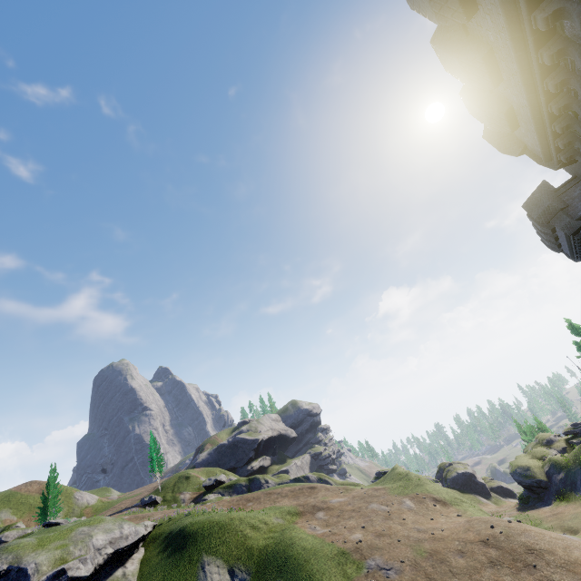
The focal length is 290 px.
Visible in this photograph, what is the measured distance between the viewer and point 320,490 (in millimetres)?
32969

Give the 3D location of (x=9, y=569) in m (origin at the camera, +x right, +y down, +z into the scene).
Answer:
(-19.99, 19.86, 20.67)

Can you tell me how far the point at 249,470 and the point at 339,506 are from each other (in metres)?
41.2

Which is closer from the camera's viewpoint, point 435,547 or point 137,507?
point 435,547

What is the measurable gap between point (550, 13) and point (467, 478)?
55.8 m

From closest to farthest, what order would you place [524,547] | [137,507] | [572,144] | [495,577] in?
1. [572,144]
2. [495,577]
3. [524,547]
4. [137,507]

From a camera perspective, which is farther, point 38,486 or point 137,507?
point 38,486

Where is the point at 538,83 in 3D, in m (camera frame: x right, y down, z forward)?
(5.76, -4.79, 6.73)

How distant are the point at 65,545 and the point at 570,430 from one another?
53008mm

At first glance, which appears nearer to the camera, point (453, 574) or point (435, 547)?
point (453, 574)

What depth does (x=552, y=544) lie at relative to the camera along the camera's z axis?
15.4 metres

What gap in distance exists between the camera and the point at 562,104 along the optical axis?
710 centimetres

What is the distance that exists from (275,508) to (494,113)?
118 ft

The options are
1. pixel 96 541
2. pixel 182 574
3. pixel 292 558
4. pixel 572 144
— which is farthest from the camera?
pixel 96 541

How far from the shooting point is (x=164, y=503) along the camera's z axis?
156 feet

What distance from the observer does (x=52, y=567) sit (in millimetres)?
21250

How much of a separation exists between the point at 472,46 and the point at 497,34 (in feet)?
3.27

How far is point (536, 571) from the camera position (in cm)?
1408

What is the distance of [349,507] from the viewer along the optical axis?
1051 inches

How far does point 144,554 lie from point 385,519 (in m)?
22.7

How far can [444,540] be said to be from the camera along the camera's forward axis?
18.0 meters

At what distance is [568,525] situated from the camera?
68.2 feet

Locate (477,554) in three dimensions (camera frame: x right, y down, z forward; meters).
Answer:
(10.36, 14.57, 16.05)
